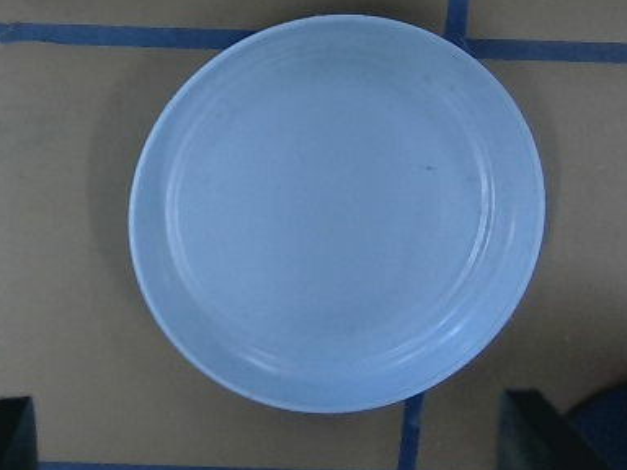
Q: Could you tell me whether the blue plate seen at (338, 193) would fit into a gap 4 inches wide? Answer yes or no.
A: No
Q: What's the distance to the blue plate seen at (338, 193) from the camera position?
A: Roughly 15.2 inches
